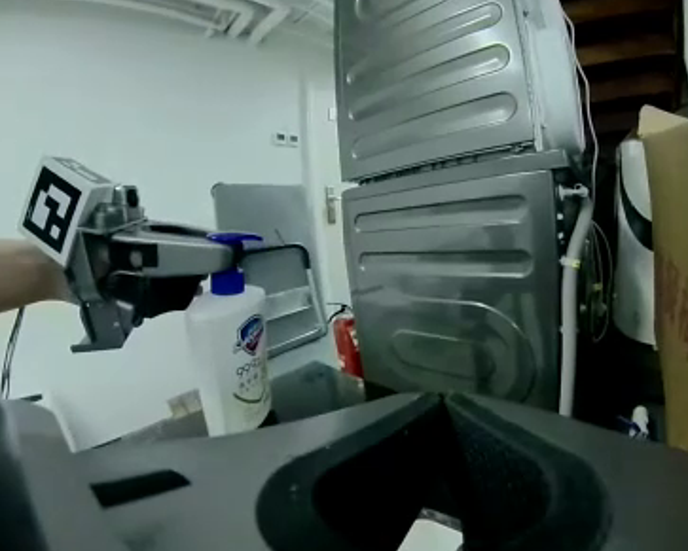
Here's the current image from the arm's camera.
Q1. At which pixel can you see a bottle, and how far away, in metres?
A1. 235,349, 0.265 meters

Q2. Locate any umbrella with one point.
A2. No umbrella in view, so I can't say.

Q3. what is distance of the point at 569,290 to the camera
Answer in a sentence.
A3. The camera sees the point at 569,290 at a depth of 0.364 meters.

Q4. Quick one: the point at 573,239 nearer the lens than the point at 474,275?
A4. Yes.

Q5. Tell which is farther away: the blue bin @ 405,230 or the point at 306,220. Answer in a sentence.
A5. I don't see a blue bin.

